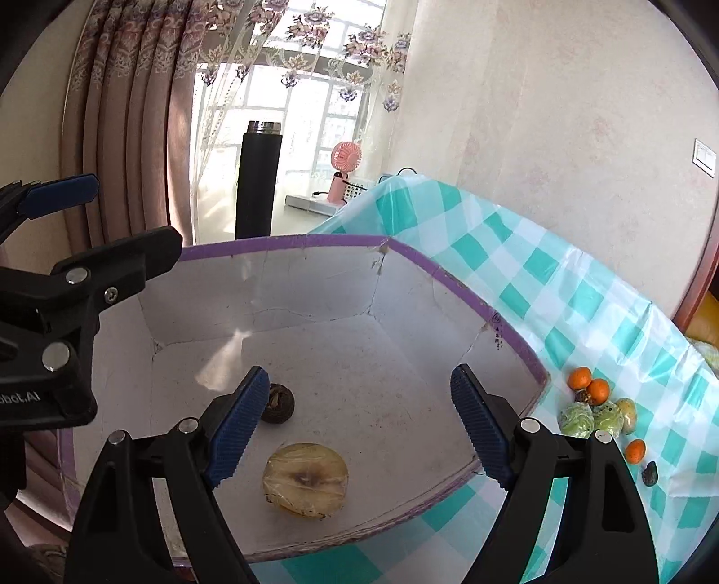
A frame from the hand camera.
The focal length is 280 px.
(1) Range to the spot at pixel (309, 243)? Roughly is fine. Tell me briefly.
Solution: Somewhere near 295 mm.
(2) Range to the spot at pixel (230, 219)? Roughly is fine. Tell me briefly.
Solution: Somewhere near 550 mm.
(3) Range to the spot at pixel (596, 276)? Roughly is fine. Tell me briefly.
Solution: Somewhere near 369 mm.
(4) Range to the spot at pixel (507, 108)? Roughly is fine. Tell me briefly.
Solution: Somewhere near 685 mm.
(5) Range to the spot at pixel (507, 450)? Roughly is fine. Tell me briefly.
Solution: Somewhere near 62 mm.
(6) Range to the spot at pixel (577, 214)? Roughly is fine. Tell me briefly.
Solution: Somewhere near 646 mm.
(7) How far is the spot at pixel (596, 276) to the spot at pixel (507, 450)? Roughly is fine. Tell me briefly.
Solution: Somewhere around 501 mm.
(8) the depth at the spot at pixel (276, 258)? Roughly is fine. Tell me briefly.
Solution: 286 mm or so.
